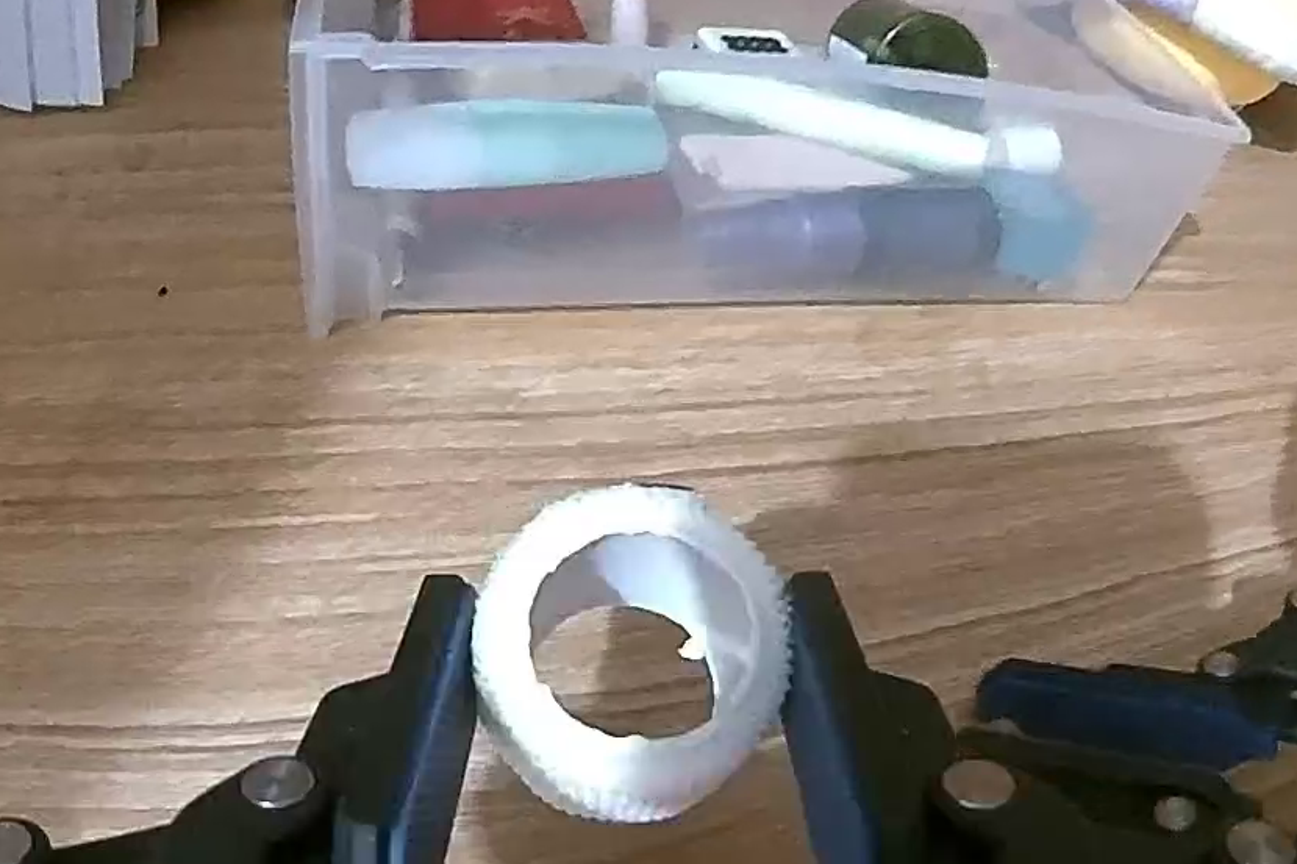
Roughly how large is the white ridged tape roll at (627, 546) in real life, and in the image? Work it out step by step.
Physical size ≈ 3.9 cm
Opposite edges: (515, 769), (740, 532)
Apparent size = √((740 - 515)² + (769 - 532)²) = 327 px
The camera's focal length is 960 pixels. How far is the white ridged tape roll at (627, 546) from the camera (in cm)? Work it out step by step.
Distance = focal length × physical size / apparent size = 960 × 3.9 / 327 = 11.4 cm
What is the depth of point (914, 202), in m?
0.230
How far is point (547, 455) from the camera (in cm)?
20.6
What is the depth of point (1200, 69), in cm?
35.9
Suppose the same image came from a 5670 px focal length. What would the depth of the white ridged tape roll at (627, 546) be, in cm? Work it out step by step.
Distance = focal length × physical size / apparent size = 5670 × 3.9 / 327 = 67.6 cm
